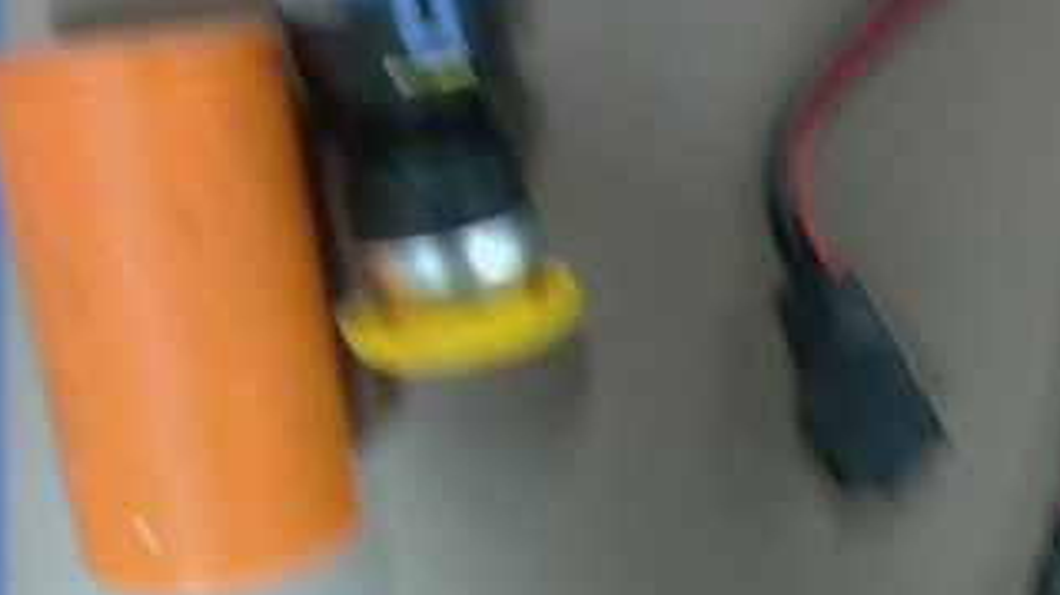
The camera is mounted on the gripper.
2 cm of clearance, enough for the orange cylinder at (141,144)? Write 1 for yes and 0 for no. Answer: 0
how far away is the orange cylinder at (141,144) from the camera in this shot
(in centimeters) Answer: 22.0 cm
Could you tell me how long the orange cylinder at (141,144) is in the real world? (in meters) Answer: 0.085 m
